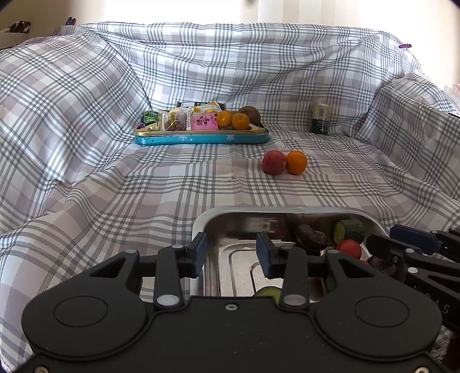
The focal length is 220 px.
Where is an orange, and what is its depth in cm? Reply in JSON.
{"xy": [296, 163], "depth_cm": 34.2}
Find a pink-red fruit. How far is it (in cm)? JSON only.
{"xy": [273, 162], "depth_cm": 33.5}
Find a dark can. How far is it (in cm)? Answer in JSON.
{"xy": [320, 118], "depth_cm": 56.3}
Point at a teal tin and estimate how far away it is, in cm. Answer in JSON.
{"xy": [201, 140], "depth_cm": 43.7}
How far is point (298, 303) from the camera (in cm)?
5.8
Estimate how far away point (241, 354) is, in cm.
4.0
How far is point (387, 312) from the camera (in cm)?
4.4
